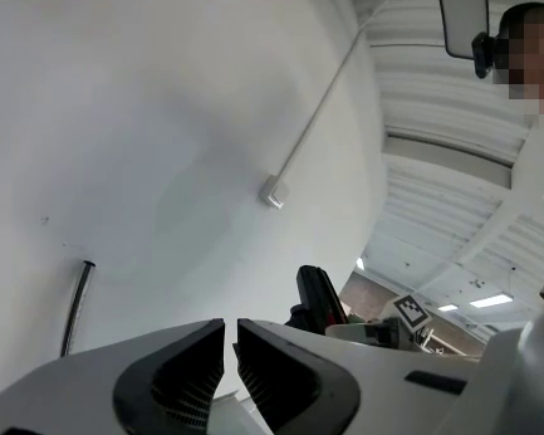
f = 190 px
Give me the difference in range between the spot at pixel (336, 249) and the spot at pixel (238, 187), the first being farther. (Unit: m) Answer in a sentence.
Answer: I'd say 0.972 m.
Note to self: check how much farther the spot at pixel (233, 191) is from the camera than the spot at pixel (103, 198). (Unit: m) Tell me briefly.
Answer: 0.298 m behind.
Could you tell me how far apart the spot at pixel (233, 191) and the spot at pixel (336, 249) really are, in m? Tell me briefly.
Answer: About 1.250 m apart.
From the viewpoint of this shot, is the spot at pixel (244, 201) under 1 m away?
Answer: yes
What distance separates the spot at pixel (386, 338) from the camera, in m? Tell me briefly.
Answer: 0.251 m, roughly.
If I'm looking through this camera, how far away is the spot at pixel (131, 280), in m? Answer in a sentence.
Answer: The depth is 0.429 m.
